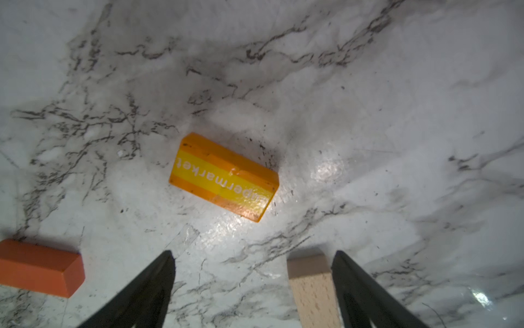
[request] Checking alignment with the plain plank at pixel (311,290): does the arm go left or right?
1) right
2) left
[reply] 1
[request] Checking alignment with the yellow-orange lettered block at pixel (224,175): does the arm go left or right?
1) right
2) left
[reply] 2
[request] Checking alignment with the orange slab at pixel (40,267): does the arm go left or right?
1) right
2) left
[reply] 2
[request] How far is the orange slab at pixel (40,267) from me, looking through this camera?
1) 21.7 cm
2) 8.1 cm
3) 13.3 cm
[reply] 3
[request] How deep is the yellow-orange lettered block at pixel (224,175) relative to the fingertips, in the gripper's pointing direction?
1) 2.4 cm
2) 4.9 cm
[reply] 1
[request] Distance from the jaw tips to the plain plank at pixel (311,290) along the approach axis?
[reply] 1.3 cm
